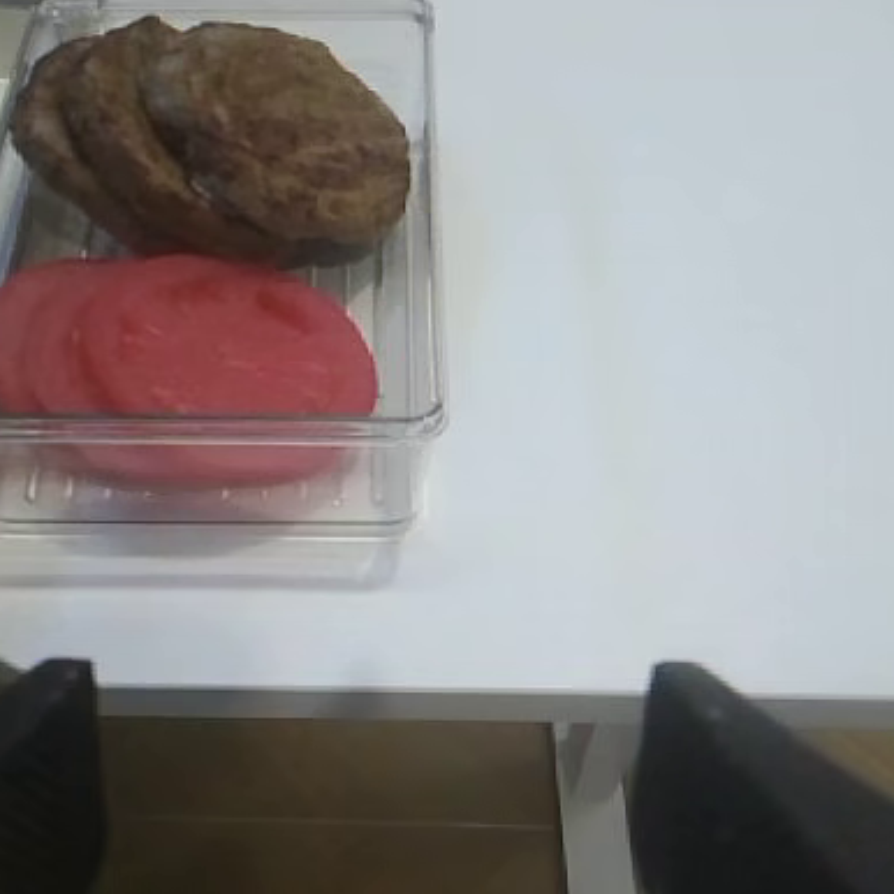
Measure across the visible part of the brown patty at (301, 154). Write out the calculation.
True size ≈ 8.4 cm
Opposite edges: (177, 40), (385, 231)
Size in pixels = √((385 - 177)² + (231 - 40)²) = 282 px
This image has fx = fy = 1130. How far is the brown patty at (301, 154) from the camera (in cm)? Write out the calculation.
Depth = focal length · true size / size in pixels = 1130 · 8.4 / 282 = 33.7 cm
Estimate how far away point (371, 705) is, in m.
0.293
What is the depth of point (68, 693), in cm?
10.7
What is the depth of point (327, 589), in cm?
30.5
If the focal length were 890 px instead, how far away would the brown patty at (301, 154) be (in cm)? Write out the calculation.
Depth = focal length · true size / size in pixels = 890 · 8.4 / 282 = 26.5 cm
